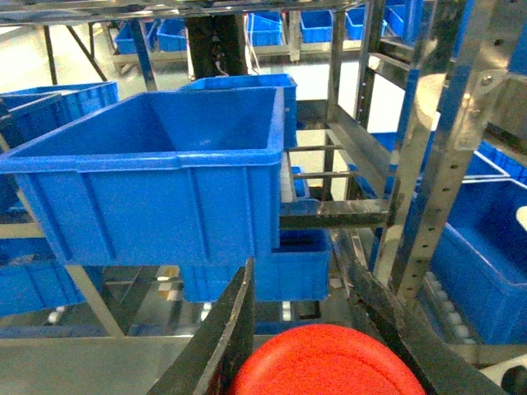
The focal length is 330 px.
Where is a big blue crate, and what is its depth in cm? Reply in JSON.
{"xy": [163, 177], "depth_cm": 39.4}
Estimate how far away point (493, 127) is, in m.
0.565
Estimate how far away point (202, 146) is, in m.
0.866
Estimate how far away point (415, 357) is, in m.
0.062
